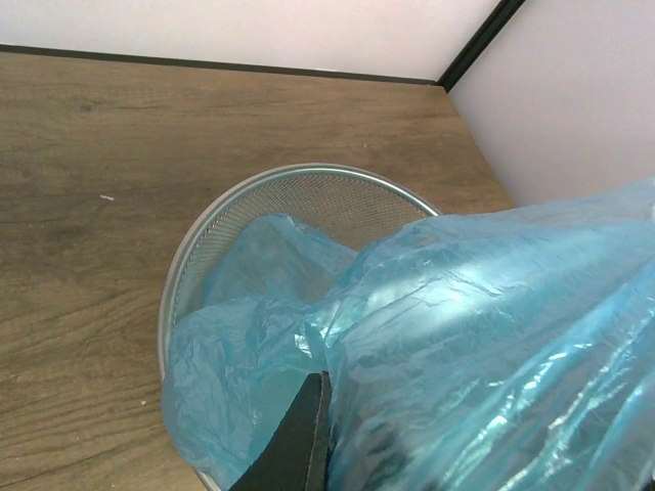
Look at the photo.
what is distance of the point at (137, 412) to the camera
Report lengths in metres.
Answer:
About 0.395 metres
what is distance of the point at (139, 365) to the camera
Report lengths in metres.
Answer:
About 0.415 metres
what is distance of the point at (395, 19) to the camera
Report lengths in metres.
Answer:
About 0.752 metres
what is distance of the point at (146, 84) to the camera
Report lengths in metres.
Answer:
About 0.588 metres
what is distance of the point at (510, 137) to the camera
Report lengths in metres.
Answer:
About 0.860 metres
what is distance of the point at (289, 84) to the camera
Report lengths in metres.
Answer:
About 0.716 metres
